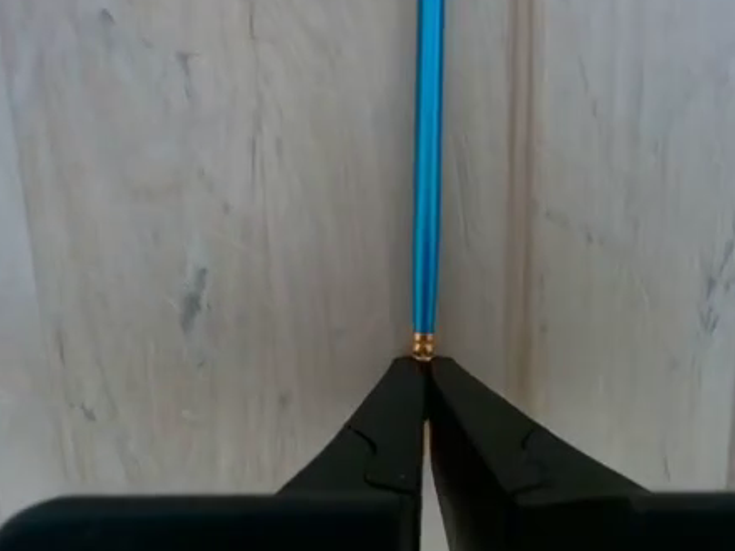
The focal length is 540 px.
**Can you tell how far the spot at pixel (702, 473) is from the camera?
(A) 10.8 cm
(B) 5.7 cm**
(A) 10.8 cm

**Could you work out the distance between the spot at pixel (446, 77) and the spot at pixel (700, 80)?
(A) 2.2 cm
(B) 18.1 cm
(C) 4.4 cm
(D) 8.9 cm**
(C) 4.4 cm

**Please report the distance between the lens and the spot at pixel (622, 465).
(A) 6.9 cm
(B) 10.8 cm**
(B) 10.8 cm

